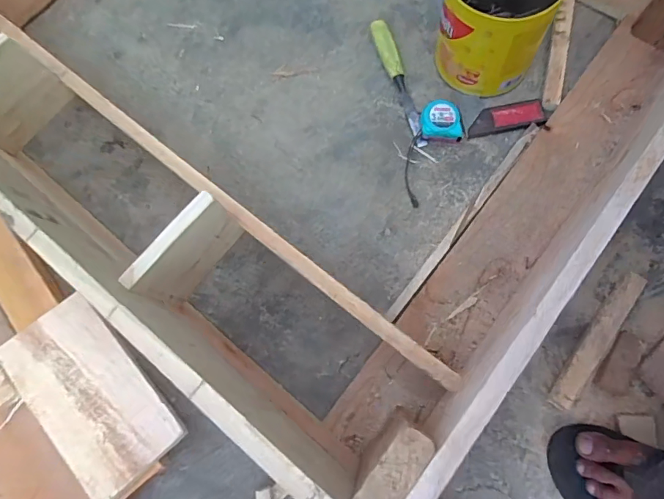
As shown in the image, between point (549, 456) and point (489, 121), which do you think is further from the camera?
point (489, 121)

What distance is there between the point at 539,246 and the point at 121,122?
577 mm

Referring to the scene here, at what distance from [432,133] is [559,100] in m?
0.205

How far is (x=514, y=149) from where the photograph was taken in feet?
2.061

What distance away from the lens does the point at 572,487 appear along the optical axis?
0.515 m

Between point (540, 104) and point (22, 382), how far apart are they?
2.640 ft

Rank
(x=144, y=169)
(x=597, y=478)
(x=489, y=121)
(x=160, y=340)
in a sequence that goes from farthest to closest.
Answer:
(x=144, y=169) → (x=489, y=121) → (x=597, y=478) → (x=160, y=340)

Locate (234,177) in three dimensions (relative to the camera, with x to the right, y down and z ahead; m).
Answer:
(-0.147, -0.111, 0.688)

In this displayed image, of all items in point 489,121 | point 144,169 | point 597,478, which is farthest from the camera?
point 144,169

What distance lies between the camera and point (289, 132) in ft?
2.278

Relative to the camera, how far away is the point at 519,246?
0.574m

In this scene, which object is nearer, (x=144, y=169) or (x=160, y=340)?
(x=160, y=340)

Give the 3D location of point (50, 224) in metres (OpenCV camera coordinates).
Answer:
(-0.281, -0.025, 0.465)

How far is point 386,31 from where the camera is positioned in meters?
0.689

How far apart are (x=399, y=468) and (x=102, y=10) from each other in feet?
2.838

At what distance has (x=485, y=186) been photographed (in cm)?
62.5

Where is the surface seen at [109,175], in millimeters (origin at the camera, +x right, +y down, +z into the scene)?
(-343, -117, 712)

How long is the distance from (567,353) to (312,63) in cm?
58.3

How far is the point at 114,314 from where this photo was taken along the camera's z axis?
1.285ft

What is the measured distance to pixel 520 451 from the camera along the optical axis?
53.8 cm

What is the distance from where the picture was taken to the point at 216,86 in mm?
731

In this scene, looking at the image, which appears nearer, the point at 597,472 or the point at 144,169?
the point at 597,472

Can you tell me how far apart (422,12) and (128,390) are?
714 millimetres
